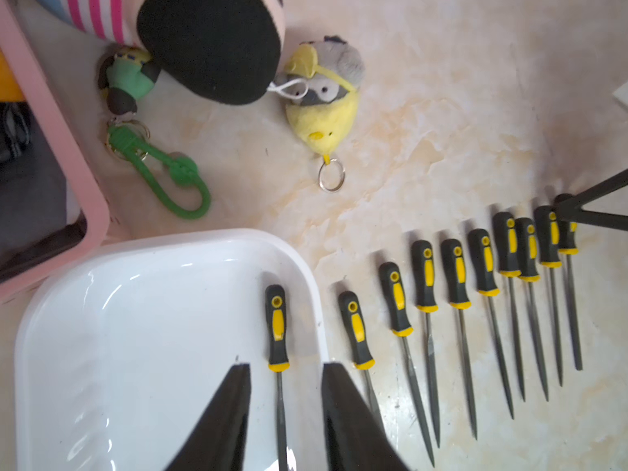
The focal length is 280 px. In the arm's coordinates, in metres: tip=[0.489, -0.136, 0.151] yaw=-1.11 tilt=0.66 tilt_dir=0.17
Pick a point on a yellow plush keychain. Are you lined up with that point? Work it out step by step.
Yellow plush keychain: pixel (319, 79)
Going straight down, the gripper lands at: (248, 315)
Offset right in the image ≈ 0.046 m
Offset up in the image ≈ 0.168 m
Image right, in the arm's axes = (cos(yaw), sin(yaw)) = (cos(-1.11), sin(-1.11)) = (0.445, -0.896)
Image up, in the arm's axes = (-sin(yaw), cos(yaw)) = (0.896, 0.445)
Move = offset right * image right + offset up * image up = 0.046 * (0.445, -0.896) + 0.168 * (0.896, 0.445) = (0.171, 0.034) m
Goal = tip + move = (0.489, -0.136) + (0.171, 0.034) = (0.660, -0.102) m
Length of the move = sqrt(0.171^2 + 0.034^2) = 0.174 m
Lined up (within 0.02 m)? 0.174 >= 0.02, so no
